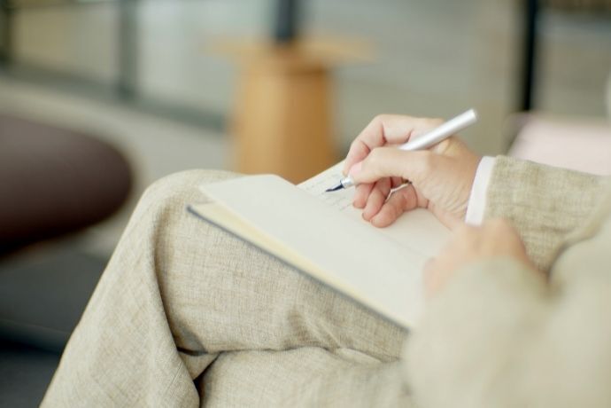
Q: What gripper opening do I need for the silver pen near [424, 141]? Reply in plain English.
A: The width of the silver pen near [424, 141] is 1 centimetre.
